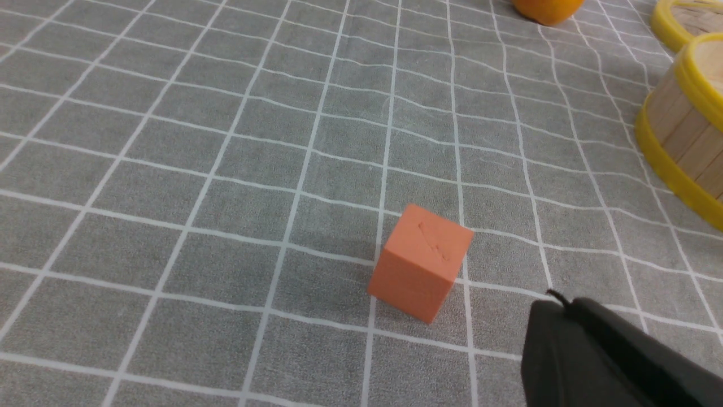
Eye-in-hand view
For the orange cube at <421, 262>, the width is 3.4 centimetres.
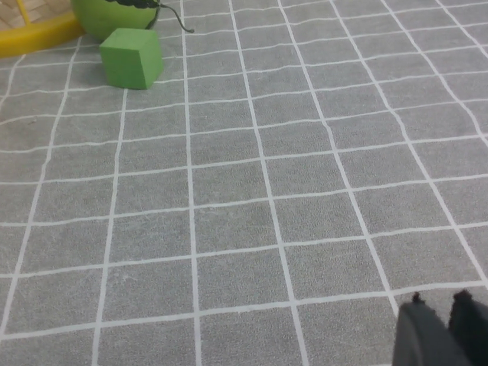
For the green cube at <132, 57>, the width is 4.9 centimetres.
